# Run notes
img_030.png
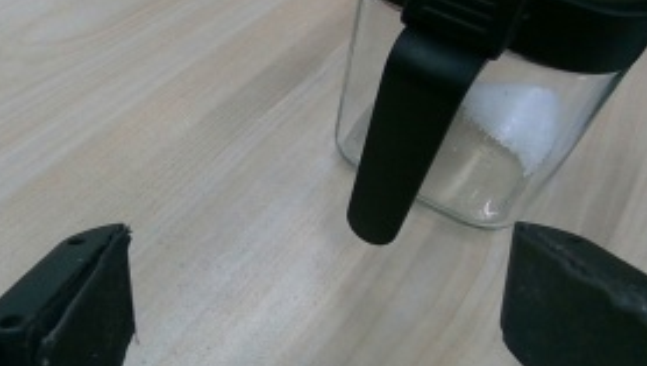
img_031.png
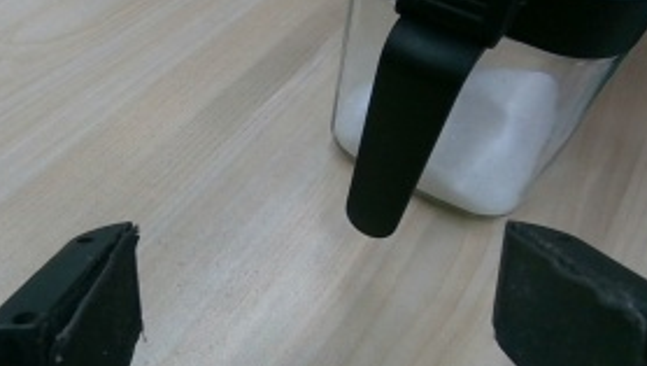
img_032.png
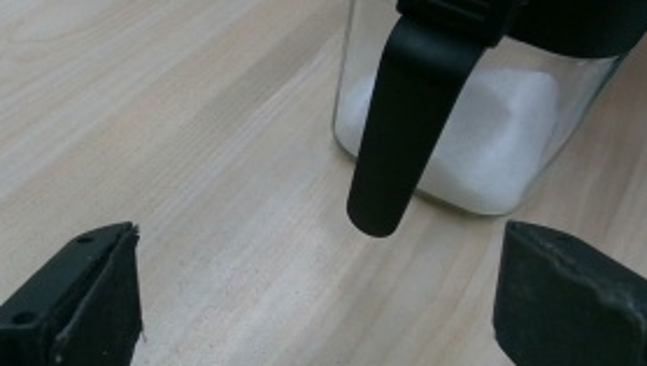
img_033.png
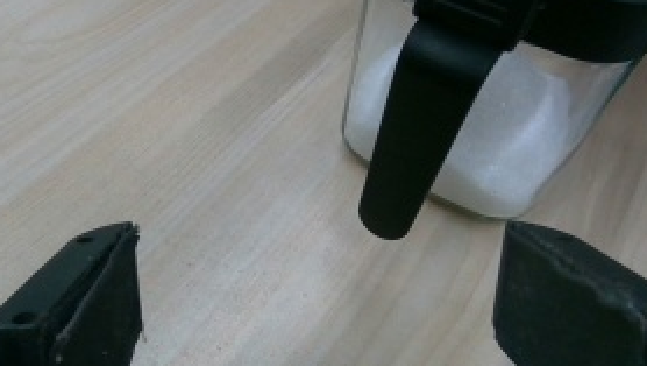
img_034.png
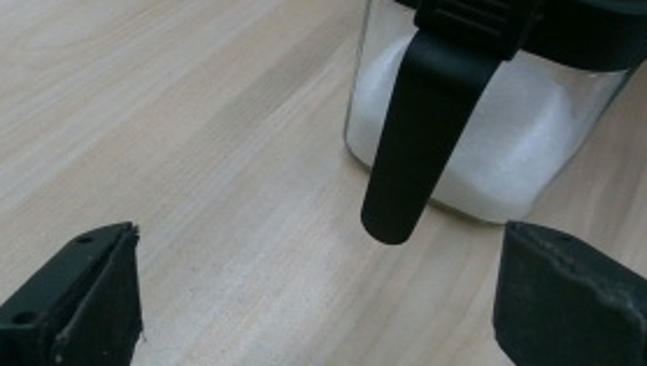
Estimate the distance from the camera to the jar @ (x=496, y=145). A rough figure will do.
6 inches

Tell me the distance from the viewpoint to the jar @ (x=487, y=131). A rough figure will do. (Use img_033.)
6 inches

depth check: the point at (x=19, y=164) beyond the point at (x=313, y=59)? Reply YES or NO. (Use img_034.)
NO

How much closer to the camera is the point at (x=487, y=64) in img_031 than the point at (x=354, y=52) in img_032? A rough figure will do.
1 inch

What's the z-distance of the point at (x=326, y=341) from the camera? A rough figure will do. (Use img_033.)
6 inches

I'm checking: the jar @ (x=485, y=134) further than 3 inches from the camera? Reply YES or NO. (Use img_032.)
YES

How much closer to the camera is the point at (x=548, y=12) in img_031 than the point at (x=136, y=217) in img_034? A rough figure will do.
2 inches

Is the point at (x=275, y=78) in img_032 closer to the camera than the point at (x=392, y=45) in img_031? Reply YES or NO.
NO

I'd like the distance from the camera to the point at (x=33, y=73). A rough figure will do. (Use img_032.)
8 inches

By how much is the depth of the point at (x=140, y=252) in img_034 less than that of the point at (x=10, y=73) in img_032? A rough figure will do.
2 inches

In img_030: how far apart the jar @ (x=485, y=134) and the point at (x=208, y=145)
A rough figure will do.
4 inches

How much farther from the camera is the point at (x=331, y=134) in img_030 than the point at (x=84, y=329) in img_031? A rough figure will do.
5 inches

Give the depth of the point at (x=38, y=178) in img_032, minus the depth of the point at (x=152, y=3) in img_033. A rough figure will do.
-3 inches

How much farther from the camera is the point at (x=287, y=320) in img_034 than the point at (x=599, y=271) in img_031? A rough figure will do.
3 inches

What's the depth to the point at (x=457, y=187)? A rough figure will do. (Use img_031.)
6 inches

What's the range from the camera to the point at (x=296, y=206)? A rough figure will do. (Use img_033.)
7 inches

